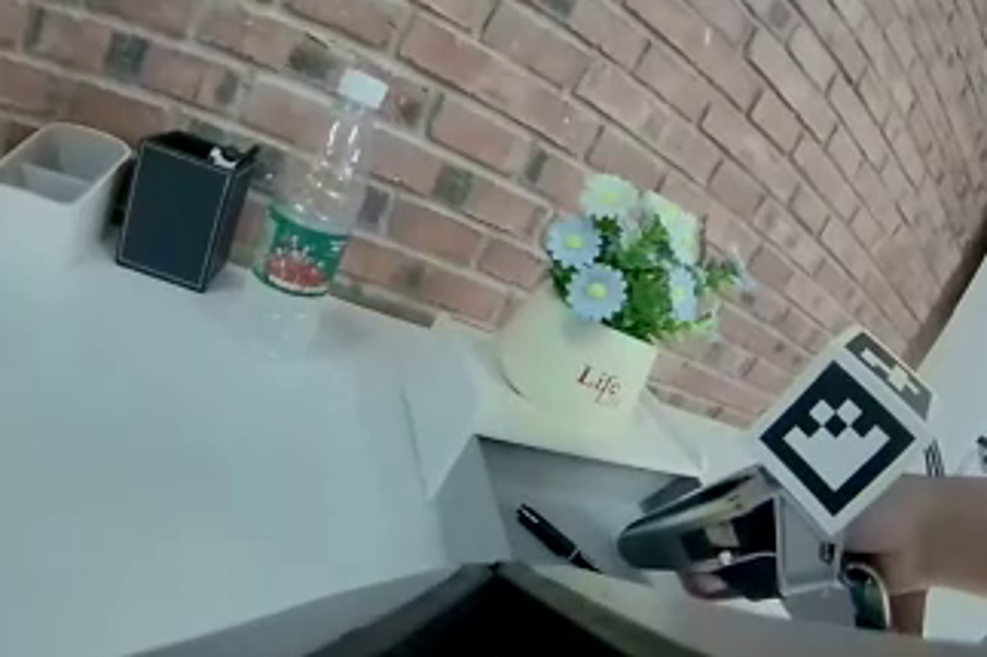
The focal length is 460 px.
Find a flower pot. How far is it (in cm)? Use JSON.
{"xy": [572, 368], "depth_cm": 33.3}
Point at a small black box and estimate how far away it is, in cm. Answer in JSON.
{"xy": [190, 181], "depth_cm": 33.7}
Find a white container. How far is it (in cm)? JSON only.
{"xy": [62, 230], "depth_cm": 29.0}
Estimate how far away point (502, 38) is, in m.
0.436
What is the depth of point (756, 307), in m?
0.742
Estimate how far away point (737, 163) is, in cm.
58.9
